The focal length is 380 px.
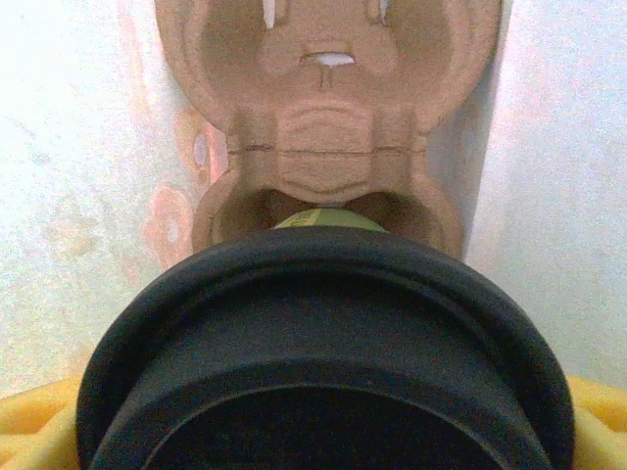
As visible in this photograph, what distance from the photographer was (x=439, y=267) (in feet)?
0.20

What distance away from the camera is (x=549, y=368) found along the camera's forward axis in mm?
63

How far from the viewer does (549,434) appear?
6.1 cm

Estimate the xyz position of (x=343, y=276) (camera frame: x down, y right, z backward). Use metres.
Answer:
(0.006, 0.005, -0.062)

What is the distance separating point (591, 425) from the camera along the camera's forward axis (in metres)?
0.06

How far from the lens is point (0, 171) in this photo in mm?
171

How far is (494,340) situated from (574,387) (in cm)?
2.4

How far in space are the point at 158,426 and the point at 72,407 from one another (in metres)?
0.03

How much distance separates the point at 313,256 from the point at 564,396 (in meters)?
0.05

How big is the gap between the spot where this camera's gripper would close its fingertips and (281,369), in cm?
4.9

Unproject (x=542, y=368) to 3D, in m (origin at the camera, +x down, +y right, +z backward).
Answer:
(0.021, 0.037, -0.063)

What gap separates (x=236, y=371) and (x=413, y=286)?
0.03 meters

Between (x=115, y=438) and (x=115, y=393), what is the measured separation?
0.76 inches

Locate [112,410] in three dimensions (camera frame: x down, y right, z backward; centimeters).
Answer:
(2.9, -3.5, -6.5)

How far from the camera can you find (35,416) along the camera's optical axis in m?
0.07

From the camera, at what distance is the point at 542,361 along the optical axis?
6.3 centimetres

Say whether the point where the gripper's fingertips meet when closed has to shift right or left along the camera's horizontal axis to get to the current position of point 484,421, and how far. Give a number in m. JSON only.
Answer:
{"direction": "right", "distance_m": 0.020}

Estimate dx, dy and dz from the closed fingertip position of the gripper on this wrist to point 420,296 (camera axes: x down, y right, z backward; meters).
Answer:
(-0.025, 0.016, 0.031)

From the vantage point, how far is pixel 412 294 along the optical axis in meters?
0.06

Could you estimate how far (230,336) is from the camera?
0.177 ft

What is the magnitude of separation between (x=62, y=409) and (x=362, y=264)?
2.39 inches
